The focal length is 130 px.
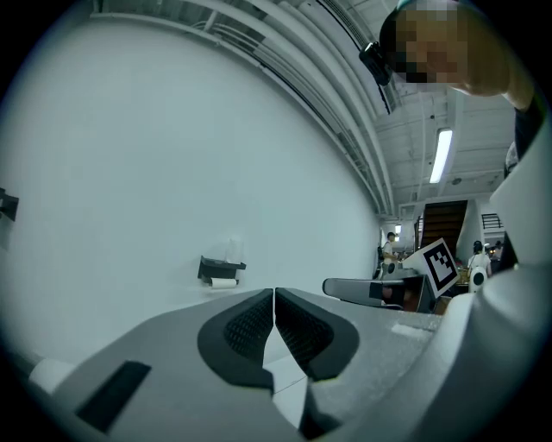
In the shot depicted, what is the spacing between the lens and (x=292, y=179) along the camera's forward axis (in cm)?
92.1

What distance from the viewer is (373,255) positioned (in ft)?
9.135

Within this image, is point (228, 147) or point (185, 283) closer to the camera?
point (185, 283)

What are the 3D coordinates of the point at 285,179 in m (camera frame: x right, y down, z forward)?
(0.069, -0.291, 0.874)

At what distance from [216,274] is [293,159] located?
3.034 ft

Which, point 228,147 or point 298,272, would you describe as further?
point 298,272

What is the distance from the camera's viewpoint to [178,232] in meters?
0.452

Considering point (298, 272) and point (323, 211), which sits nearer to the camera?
point (298, 272)

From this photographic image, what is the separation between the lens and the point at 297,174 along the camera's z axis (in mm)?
958

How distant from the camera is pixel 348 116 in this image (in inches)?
40.41

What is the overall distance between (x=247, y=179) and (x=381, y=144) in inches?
91.00

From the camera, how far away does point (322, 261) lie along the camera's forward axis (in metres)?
1.107

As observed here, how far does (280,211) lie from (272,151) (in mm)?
410

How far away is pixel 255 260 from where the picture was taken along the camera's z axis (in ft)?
2.216

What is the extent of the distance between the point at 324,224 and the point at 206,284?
3.417ft

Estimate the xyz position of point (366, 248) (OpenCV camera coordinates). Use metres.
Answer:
(1.791, 0.539, 2.257)

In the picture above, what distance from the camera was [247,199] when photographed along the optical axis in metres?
0.670

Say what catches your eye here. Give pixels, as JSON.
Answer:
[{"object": "holder", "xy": [219, 269]}]
